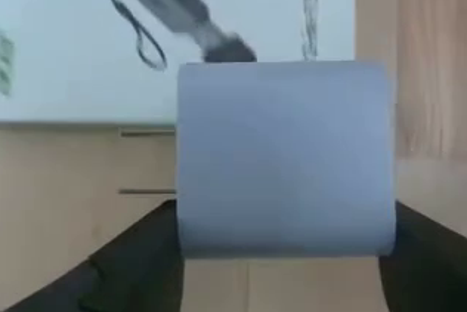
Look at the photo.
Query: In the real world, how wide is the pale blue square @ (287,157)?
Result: ~4.2 cm
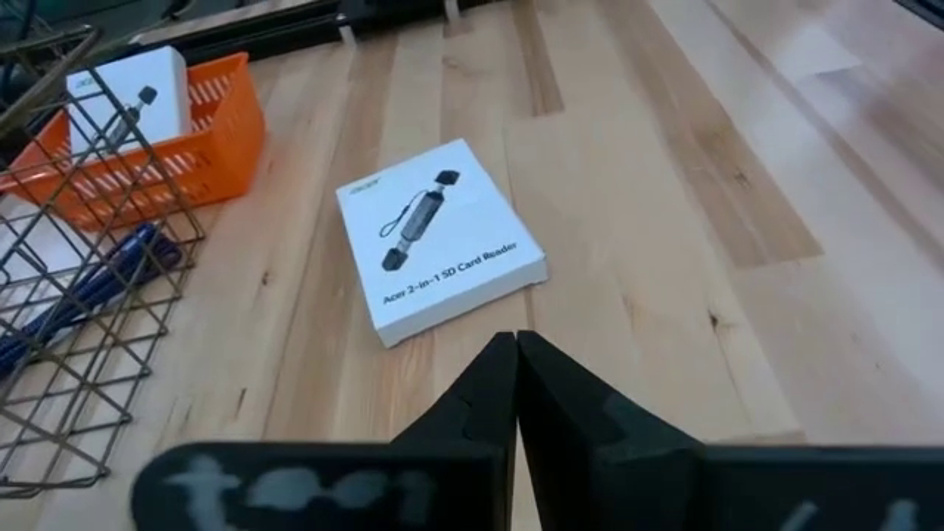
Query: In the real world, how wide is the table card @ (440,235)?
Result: ~8.3 cm
